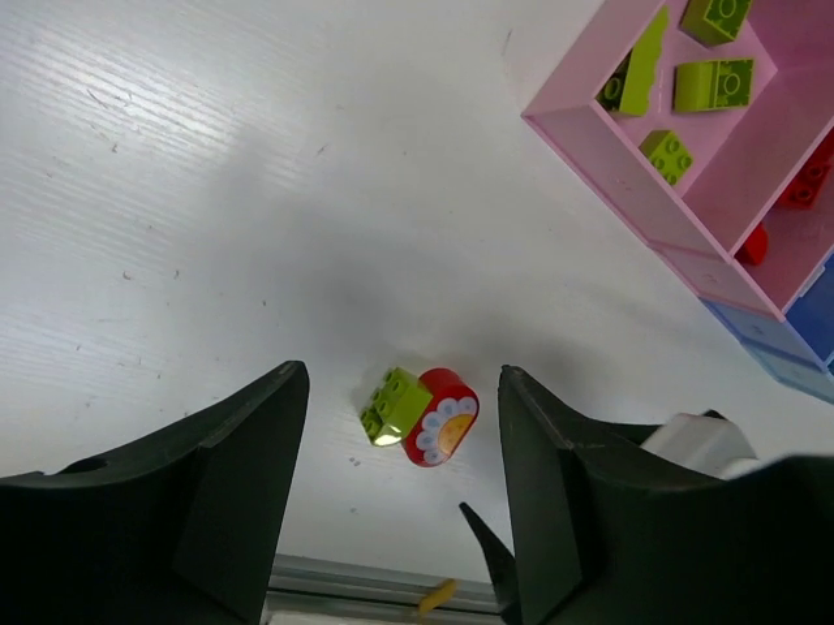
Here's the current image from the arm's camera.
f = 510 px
> To put the curved lime brick near (713,22) dead centre, is aiming the camera a bit more to the left the correct fix?
no
> Zoomed in at the top of this image and scrolling down, which of the square lime brick near (400,400) or the curved lime brick near (713,22) comes into view first?
the curved lime brick
> In the camera image, which side of the green lego near (665,150), left or right, is the one farther from the gripper?
right
> Is the green lego near (665,150) closer to the image's left edge than to its right edge?
no
> If you average the pixel positions of the square lime brick near (400,400) and the curved lime brick near (713,22), is the result to the left or right of the curved lime brick near (713,22)?
left
